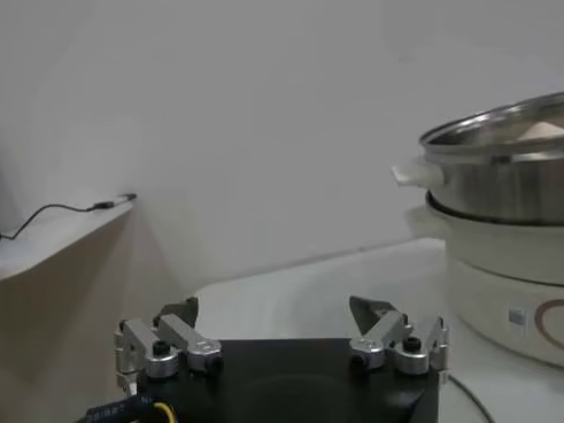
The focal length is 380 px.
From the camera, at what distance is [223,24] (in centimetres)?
66.2

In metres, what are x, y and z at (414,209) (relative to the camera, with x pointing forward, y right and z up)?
(0.478, 0.162, 0.002)

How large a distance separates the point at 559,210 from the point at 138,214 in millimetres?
678

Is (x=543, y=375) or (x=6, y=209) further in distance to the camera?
(x=6, y=209)

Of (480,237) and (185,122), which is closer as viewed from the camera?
(480,237)

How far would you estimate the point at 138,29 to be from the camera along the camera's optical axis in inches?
26.36

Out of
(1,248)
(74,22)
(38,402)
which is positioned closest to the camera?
(1,248)

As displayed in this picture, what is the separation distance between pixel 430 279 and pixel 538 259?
0.818 ft

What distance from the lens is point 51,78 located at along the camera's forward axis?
0.697m

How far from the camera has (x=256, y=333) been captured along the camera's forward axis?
544 millimetres

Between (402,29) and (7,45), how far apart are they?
0.731 meters

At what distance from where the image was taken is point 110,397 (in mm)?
868

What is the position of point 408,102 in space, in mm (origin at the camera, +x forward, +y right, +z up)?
(680, 221, 190)

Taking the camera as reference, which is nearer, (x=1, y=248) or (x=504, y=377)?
(x=504, y=377)

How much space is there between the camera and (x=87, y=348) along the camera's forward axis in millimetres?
840

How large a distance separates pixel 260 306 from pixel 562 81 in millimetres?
621

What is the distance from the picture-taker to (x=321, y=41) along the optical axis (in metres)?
0.663

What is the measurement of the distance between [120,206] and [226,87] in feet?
0.963

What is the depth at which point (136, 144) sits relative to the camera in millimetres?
720

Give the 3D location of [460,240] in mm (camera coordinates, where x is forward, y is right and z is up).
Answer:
(405, 185, -31)

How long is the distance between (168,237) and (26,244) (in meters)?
0.271

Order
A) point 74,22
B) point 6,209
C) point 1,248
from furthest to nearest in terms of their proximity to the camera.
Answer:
point 6,209 → point 74,22 → point 1,248

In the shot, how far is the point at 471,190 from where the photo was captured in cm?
36.9
